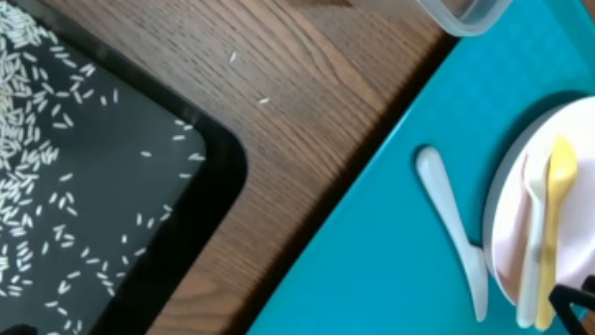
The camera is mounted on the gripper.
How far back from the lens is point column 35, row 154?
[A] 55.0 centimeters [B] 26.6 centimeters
[B] 26.6 centimeters
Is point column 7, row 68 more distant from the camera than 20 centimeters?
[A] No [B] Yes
[B] Yes
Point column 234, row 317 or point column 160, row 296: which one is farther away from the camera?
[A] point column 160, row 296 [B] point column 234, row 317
[B] point column 234, row 317
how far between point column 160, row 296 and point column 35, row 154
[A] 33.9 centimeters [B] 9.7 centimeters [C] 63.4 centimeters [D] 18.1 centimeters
[B] 9.7 centimeters
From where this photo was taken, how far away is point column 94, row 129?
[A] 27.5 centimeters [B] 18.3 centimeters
[A] 27.5 centimeters
